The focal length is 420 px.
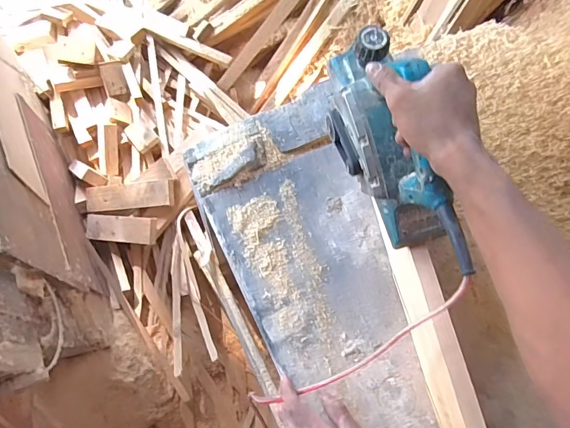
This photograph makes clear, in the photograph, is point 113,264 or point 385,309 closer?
point 385,309

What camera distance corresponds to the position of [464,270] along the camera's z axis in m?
0.398

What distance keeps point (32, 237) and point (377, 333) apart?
2.054ft

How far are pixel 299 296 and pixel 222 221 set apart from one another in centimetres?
15.0

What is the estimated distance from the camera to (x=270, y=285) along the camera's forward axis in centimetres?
57.0

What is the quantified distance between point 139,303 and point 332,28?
888mm

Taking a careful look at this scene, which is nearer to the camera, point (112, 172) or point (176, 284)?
point (176, 284)

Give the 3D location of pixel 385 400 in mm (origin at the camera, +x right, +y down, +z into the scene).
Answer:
(127, 236, 531)

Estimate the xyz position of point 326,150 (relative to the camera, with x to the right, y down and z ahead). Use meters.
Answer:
(0.062, -0.097, 0.640)

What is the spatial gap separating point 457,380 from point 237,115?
98.8 centimetres

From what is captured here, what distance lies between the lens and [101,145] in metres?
1.207

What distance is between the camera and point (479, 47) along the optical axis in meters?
0.679

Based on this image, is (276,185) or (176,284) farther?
(176,284)

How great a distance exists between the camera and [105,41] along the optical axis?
1281 millimetres

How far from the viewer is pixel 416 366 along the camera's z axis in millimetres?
547

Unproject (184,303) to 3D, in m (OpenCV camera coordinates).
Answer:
(-0.265, 0.235, 1.107)

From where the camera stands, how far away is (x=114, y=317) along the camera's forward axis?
107.6cm

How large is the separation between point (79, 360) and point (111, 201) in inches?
15.77

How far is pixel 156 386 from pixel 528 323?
0.961 meters

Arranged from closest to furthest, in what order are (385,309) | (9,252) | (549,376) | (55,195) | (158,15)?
(549,376)
(385,309)
(9,252)
(55,195)
(158,15)

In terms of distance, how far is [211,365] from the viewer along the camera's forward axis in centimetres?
113.5

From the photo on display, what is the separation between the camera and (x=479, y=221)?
1.108 feet

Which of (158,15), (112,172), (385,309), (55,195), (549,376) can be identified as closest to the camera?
(549,376)
